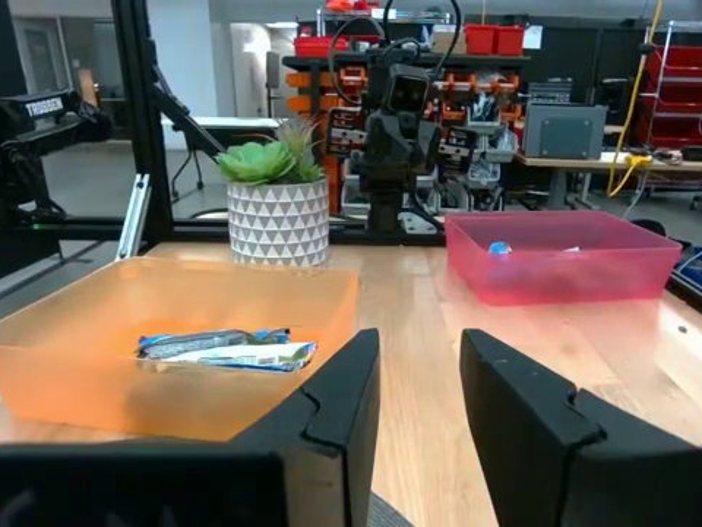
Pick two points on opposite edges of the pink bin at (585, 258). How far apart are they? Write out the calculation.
Real size ≈ 28.2 cm
Opposite edges: (450, 260), (679, 255)
Size in pixels = √((679 - 450)² + (260 - 255)²) = 229 px
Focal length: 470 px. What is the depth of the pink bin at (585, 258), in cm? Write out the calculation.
Depth = focal length × real size / size in pixels = 470 × 28.2 / 229 = 57.9 cm
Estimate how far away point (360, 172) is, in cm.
66.7
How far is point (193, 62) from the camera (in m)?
5.189
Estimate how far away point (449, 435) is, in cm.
35.2
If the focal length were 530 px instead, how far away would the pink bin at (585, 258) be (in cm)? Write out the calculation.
Depth = focal length × real size / size in pixels = 530 × 28.2 / 229 = 65.3 cm
